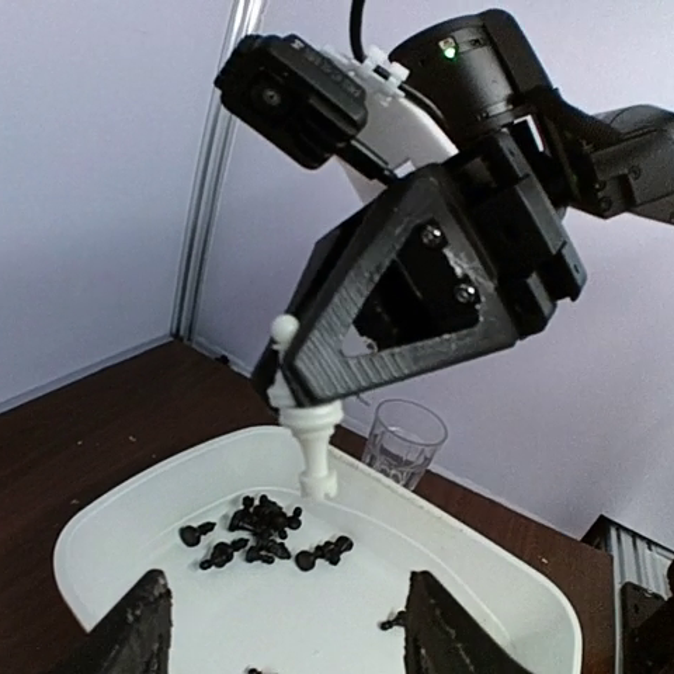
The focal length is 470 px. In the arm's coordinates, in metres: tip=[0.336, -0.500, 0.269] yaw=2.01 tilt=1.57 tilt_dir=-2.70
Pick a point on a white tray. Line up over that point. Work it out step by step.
White tray: at (280, 618)
Spot straight below the gripper: below the image
Offset right in the image ≈ 0.047 m
Offset up in the image ≈ 0.158 m
Image right, in the arm's axes = (cos(yaw), sin(yaw)) = (cos(2.01), sin(2.01)) = (-0.425, 0.905)
Image up, in the arm's axes = (-sin(yaw), cos(yaw)) = (-0.905, -0.425)
Move = offset right · image right + offset up · image up = 0.047 · (-0.425, 0.905) + 0.158 · (-0.905, -0.425) = (-0.163, -0.025) m
Goal = tip + move = (0.336, -0.500) + (-0.163, -0.025) = (0.173, -0.525) m
Length of the move = √((-0.163)² + (-0.025)²) = 0.165 m
Lined up before moving (within 0.02 m)? 0.165 ≥ 0.02, so no
